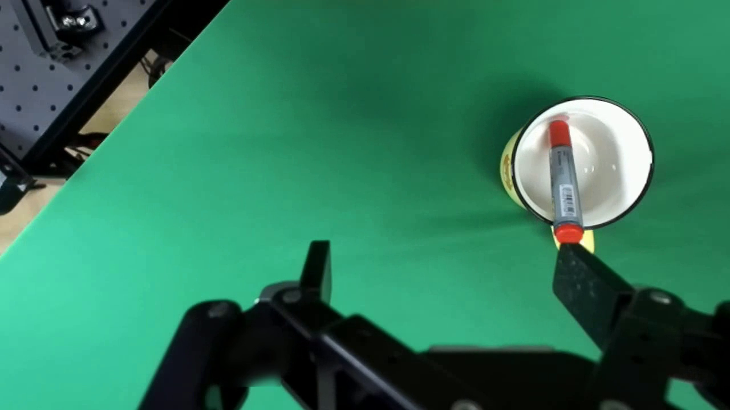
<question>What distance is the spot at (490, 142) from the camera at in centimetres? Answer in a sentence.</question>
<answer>The spot at (490, 142) sits 38.8 cm from the camera.</answer>
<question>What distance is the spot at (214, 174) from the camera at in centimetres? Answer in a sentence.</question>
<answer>The spot at (214, 174) sits 43.1 cm from the camera.</answer>
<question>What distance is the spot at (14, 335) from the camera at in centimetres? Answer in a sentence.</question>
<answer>The spot at (14, 335) sits 48.2 cm from the camera.</answer>
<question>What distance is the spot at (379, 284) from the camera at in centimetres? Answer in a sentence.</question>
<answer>The spot at (379, 284) sits 41.5 cm from the camera.</answer>
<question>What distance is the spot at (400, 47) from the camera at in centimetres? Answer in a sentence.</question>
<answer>The spot at (400, 47) sits 39.3 cm from the camera.</answer>
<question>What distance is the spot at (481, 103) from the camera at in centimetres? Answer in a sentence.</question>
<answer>The spot at (481, 103) sits 38.6 cm from the camera.</answer>
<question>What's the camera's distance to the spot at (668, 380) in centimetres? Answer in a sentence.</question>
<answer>The range from the camera to the spot at (668, 380) is 7.9 cm.</answer>
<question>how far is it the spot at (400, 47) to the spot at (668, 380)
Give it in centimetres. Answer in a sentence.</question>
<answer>The direct distance between the spot at (400, 47) and the spot at (668, 380) works out to 36.4 cm.</answer>
